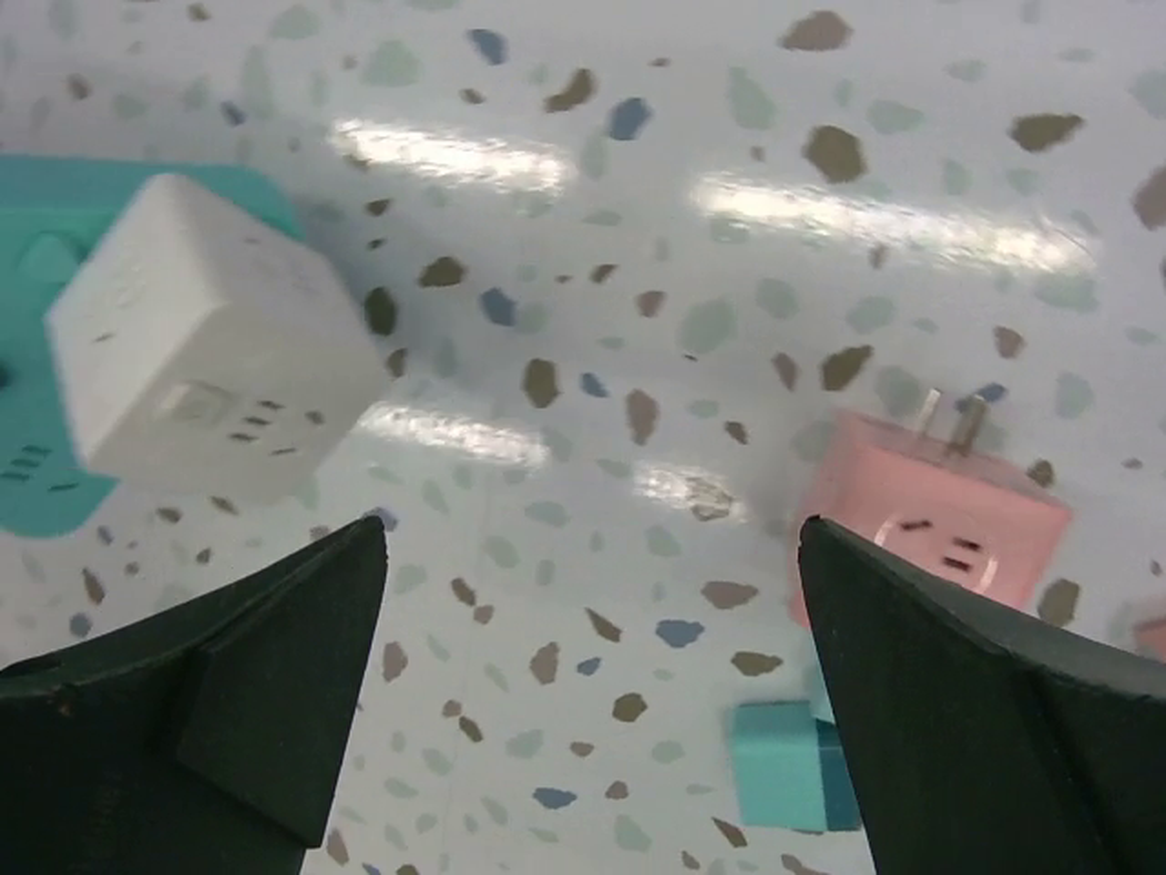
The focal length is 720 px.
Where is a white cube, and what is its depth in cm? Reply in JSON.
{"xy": [215, 354], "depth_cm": 16.6}
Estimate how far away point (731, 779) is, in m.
0.297
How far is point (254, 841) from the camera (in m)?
0.093
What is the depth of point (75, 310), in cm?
18.7
